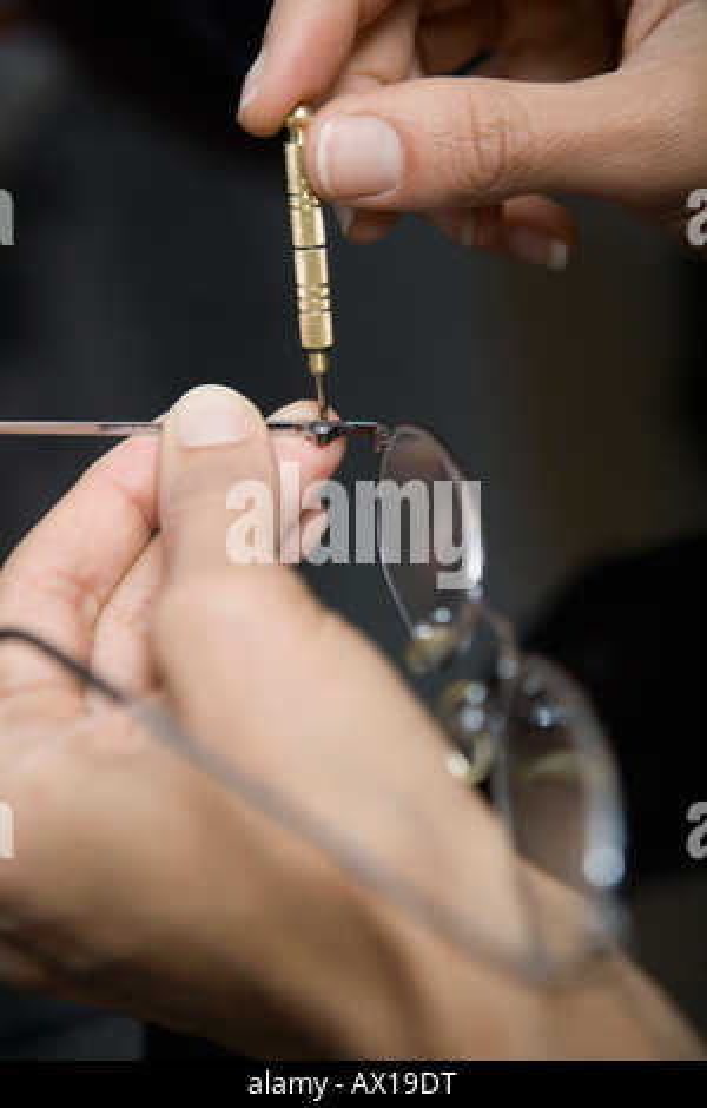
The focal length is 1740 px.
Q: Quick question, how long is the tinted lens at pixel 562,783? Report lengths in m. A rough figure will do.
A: Approximately 0.04 m
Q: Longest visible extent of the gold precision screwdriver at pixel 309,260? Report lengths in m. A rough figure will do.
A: Approximately 0.06 m
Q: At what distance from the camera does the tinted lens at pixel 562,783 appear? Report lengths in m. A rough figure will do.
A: Approximately 0.28 m
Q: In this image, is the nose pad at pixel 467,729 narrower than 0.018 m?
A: Yes
